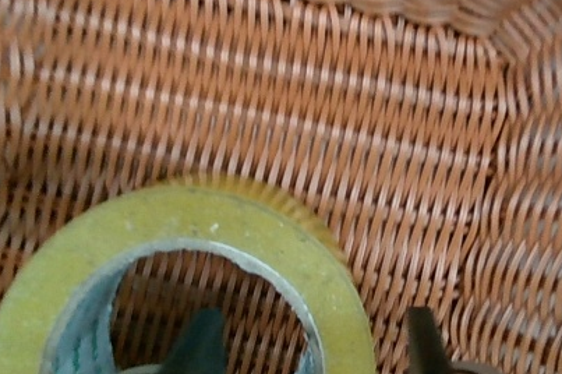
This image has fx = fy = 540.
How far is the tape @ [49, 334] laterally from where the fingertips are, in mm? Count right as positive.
-78
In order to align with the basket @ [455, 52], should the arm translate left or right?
right
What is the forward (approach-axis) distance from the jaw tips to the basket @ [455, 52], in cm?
4.9
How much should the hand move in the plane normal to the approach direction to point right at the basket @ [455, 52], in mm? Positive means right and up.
[51, 87]
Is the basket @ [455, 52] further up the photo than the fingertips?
yes
